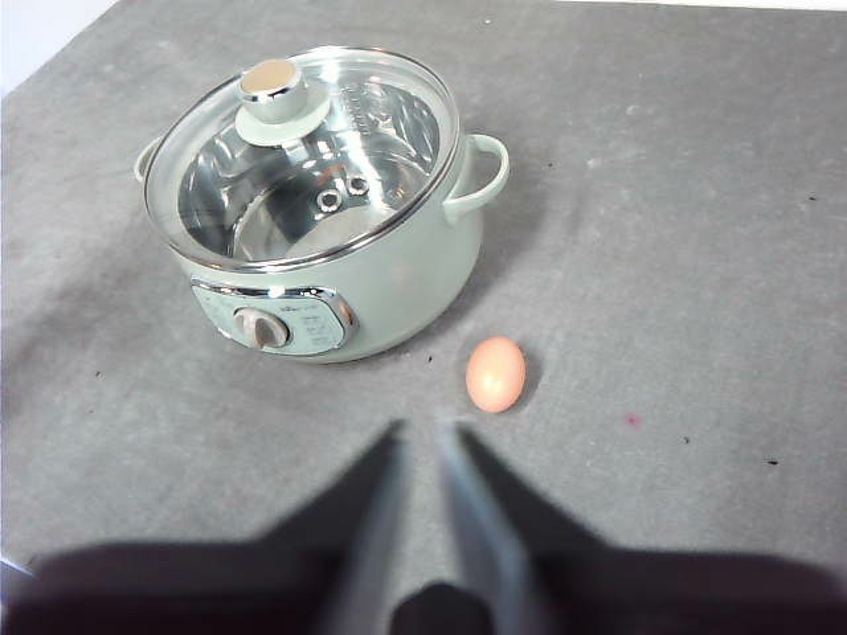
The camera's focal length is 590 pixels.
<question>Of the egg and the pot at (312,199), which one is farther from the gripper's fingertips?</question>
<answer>the pot</answer>
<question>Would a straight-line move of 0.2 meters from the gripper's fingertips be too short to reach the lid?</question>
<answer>yes</answer>
